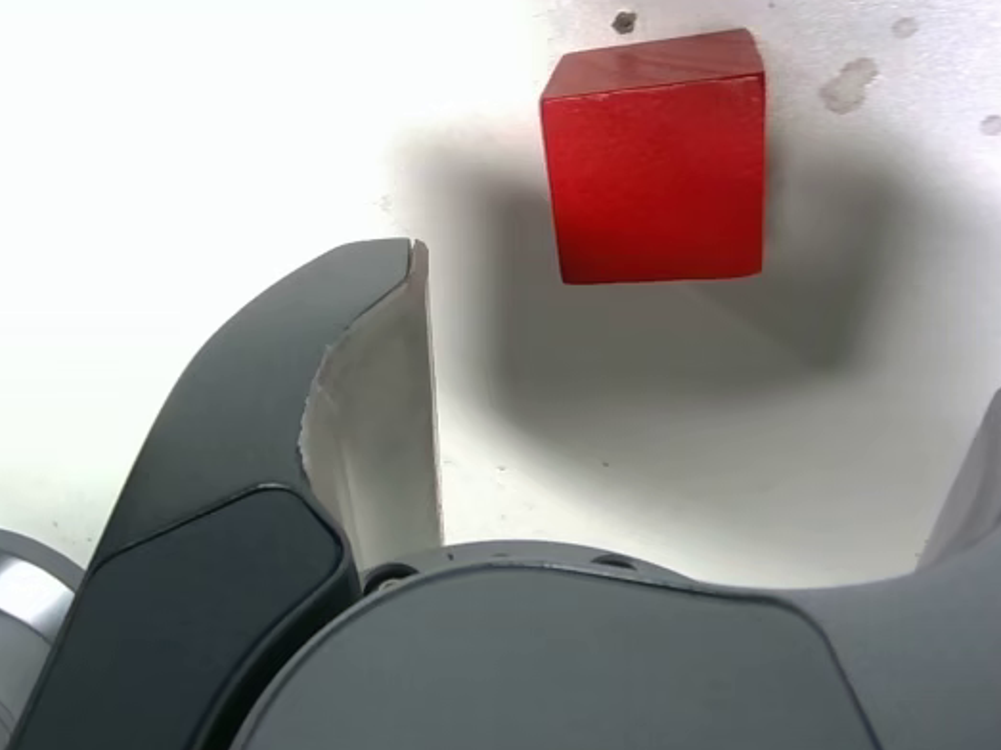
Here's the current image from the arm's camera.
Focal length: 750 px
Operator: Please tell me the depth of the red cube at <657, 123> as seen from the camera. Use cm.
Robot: 13.1 cm.
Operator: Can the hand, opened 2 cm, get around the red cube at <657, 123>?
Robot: No.
